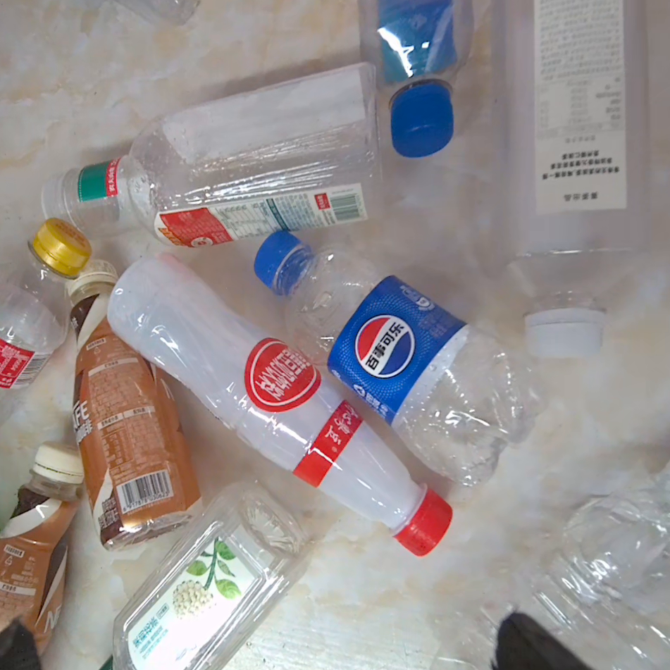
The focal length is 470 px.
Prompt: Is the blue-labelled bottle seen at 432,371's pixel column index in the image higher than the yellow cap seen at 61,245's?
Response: yes

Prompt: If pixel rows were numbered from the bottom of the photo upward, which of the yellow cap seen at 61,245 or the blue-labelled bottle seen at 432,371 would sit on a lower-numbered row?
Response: the blue-labelled bottle

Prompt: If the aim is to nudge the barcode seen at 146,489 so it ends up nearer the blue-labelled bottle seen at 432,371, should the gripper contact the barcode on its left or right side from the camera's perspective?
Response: left

